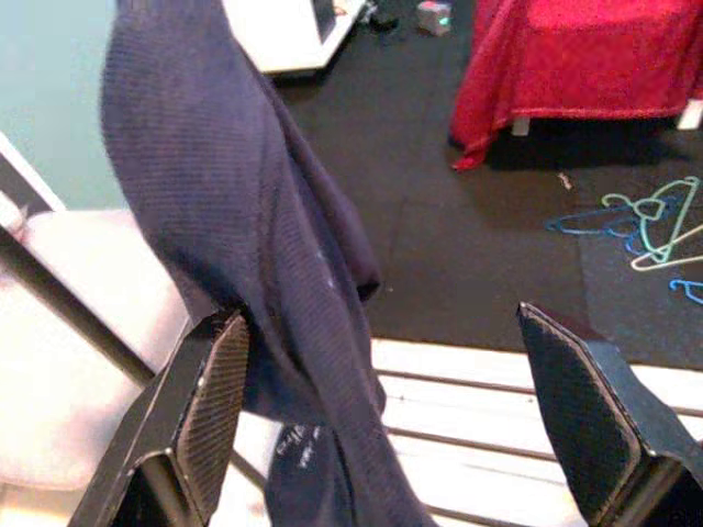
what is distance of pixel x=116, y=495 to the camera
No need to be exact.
Approximately 6 centimetres.

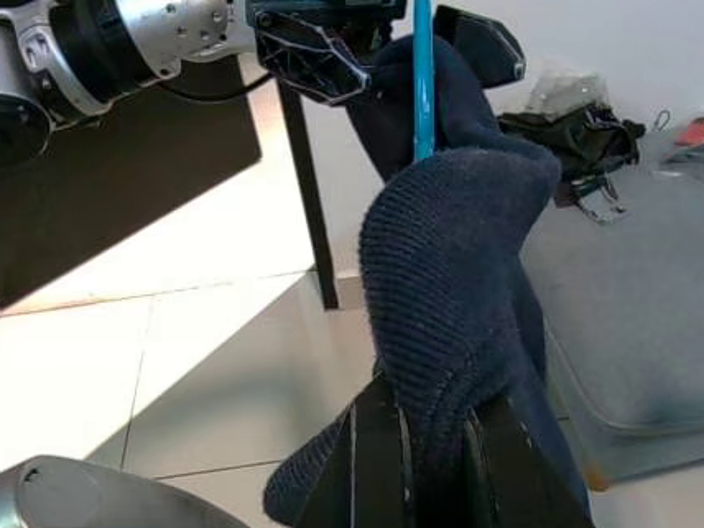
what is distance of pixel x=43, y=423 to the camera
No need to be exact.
Approximately 120 centimetres.

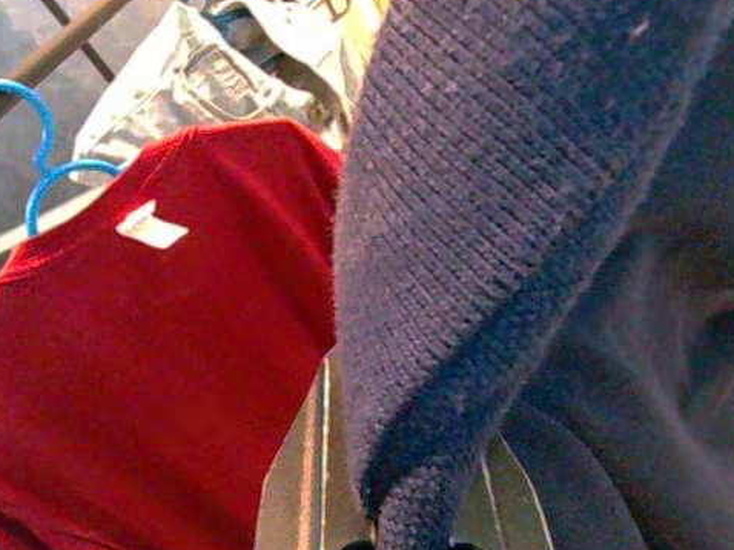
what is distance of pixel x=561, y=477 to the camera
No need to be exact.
Approximately 10 centimetres.

